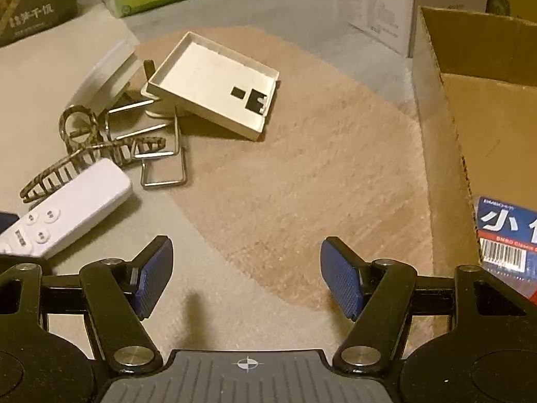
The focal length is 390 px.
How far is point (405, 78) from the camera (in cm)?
32.3
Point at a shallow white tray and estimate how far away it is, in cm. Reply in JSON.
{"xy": [217, 91], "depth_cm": 29.3}
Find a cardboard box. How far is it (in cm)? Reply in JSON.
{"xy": [522, 42], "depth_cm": 27.4}
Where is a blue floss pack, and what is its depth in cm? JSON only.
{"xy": [535, 244], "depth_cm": 14.1}
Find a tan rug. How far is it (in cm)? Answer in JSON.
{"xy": [300, 177], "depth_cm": 24.2}
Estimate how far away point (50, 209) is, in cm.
21.1
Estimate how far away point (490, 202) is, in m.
0.169
